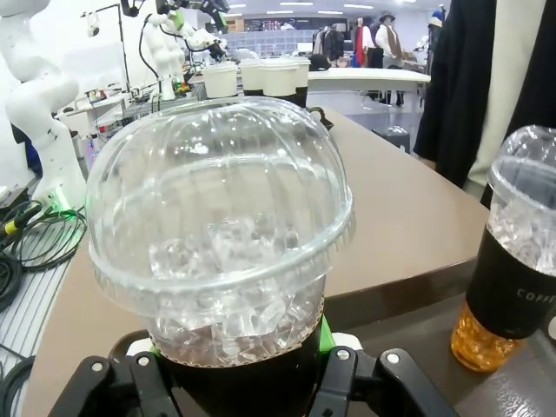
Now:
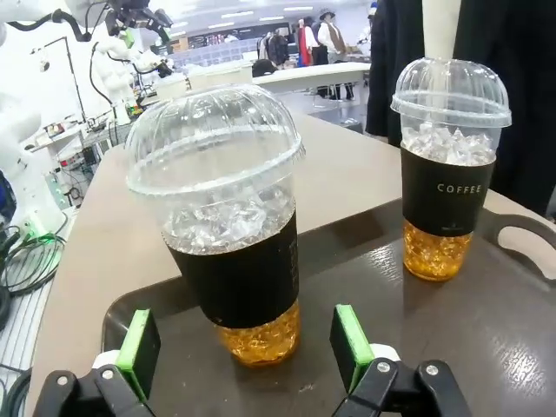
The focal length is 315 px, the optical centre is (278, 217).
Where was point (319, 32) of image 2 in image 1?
[377, 34]
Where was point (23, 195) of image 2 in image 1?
[49, 167]
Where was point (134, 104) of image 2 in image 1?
[181, 80]
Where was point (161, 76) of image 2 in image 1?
[212, 55]
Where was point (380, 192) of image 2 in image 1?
[433, 241]
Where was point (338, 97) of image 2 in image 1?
[388, 102]
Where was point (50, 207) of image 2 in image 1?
[77, 182]
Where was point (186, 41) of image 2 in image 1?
[242, 22]
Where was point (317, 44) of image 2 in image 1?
[373, 45]
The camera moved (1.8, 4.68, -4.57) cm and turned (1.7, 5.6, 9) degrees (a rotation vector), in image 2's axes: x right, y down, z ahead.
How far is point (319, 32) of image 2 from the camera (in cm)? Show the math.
Match in image 1: (377, 34)
Lens distortion: too large to triangulate
Depth by eye ≈ 466.3 cm
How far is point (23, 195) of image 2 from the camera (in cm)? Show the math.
Match in image 1: (49, 167)
Lens distortion: too large to triangulate
Depth by eye ≈ 66.8 cm
